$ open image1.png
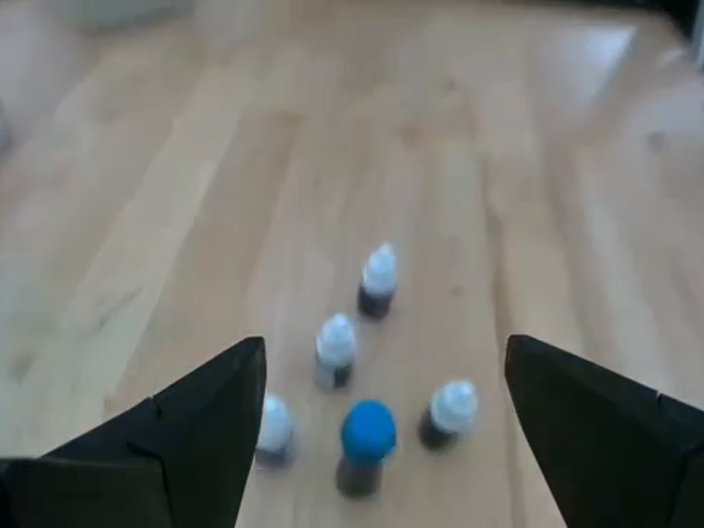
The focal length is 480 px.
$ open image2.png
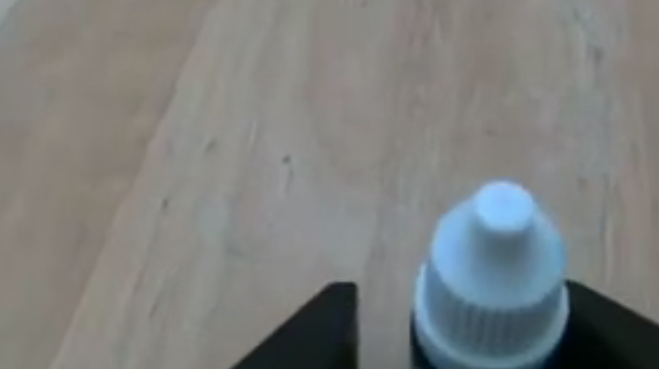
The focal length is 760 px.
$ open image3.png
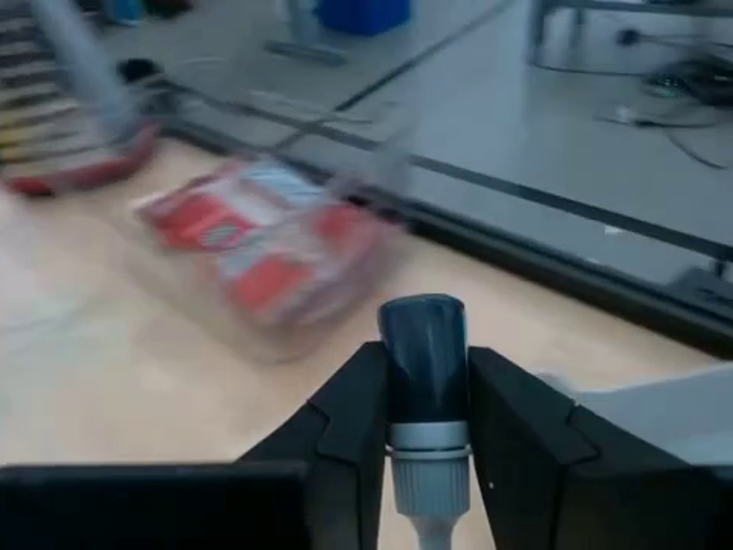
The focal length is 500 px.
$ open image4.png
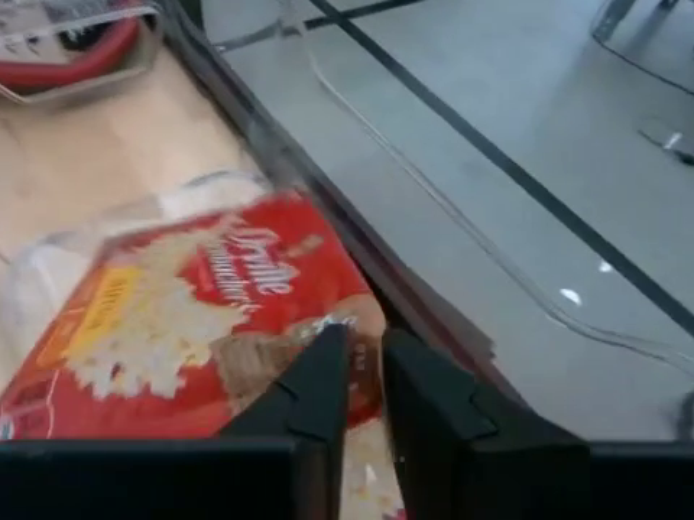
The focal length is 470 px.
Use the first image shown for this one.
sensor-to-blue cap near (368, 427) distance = 0.164 metres
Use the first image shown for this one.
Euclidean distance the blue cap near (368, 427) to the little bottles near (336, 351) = 0.054 metres
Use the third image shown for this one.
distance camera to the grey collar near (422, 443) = 0.091 metres
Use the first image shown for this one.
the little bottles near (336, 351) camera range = 0.214 metres
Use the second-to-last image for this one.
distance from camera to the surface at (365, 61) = 2.799 metres
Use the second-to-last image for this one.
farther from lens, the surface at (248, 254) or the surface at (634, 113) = The surface at (634, 113)
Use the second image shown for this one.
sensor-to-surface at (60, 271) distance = 0.136 metres
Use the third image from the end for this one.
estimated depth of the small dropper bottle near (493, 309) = 0.083 metres
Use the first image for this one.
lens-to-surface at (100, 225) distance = 0.293 metres
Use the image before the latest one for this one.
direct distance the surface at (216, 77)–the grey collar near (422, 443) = 3.232 metres
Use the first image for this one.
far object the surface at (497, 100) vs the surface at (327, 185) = The surface at (497, 100)
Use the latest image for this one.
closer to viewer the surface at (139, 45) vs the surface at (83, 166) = The surface at (83, 166)
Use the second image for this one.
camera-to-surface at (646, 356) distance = 0.078 metres
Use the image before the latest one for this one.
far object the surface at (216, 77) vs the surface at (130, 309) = The surface at (216, 77)
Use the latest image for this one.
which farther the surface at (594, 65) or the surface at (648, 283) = The surface at (594, 65)
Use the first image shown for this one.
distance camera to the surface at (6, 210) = 0.294 metres
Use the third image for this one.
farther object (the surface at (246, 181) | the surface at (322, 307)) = The surface at (246, 181)
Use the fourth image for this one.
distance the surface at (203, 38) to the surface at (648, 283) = 1.506 metres
